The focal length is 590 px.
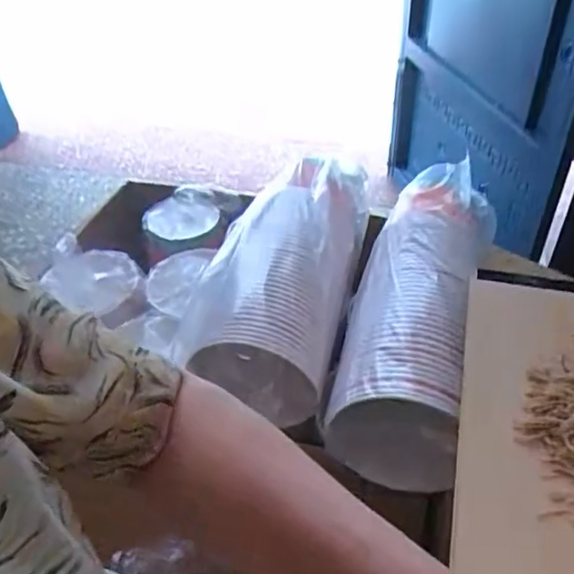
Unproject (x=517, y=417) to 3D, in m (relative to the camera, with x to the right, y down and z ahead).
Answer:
(0.206, 0.116, 0.531)

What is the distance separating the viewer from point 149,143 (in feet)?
7.161

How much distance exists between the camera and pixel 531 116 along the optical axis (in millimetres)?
1498

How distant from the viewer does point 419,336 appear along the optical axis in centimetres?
67.8

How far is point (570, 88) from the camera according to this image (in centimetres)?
126.6

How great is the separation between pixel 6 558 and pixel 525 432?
1.412 feet

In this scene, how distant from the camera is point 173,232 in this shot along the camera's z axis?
1.046 meters

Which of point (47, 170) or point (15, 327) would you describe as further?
point (47, 170)

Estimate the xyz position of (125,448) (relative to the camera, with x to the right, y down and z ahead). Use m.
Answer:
(-0.086, 0.086, 0.318)

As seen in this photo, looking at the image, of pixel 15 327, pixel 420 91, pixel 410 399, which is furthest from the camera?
pixel 420 91

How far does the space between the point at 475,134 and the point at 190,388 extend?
4.979 feet

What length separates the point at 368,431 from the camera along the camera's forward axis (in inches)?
26.86

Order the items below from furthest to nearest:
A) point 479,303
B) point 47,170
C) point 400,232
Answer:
point 47,170 → point 400,232 → point 479,303

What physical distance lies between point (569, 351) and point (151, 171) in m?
1.779

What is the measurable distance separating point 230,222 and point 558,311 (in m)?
0.664

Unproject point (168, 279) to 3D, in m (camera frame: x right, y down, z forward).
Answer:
(-0.201, -0.013, 1.007)

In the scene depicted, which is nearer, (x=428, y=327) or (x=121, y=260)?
(x=428, y=327)

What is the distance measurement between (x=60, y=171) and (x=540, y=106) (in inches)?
59.75

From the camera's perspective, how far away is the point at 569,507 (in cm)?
47.3

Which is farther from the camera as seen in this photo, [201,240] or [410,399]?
[201,240]

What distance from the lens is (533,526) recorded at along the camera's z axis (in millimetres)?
463

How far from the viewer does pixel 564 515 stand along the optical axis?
46.9 cm

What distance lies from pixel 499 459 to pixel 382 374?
158mm
